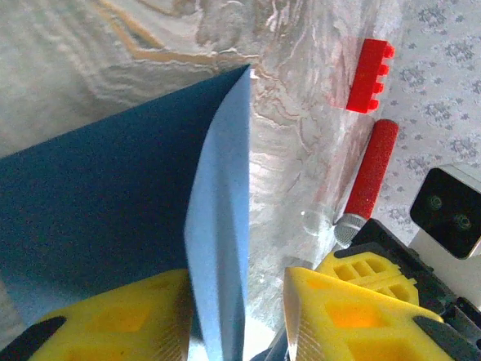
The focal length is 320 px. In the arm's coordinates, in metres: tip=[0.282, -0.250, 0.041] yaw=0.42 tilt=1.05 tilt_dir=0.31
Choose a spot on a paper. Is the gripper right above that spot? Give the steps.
Paper: pixel (90, 198)
Going straight down, the gripper lands at: (167, 252)
Offset right in the image ≈ -0.019 m
Offset up in the image ≈ 0.035 m
Image right, in the arm's axes = (cos(yaw), sin(yaw)) = (cos(0.42), sin(0.42)) = (0.913, 0.408)
Image up, in the arm's axes = (-sin(yaw), cos(yaw)) = (-0.408, 0.913)
Move = offset right * image right + offset up * image up = -0.019 * (0.913, 0.408) + 0.035 * (-0.408, 0.913) = (-0.032, 0.024) m
Goal = tip + move = (0.282, -0.250) + (-0.032, 0.024) = (0.250, -0.226) m
Distance to move = sqrt((-0.032)^2 + 0.024^2) = 0.040 m
Lined up (within 0.02 m)? 0.040 >= 0.02, so no
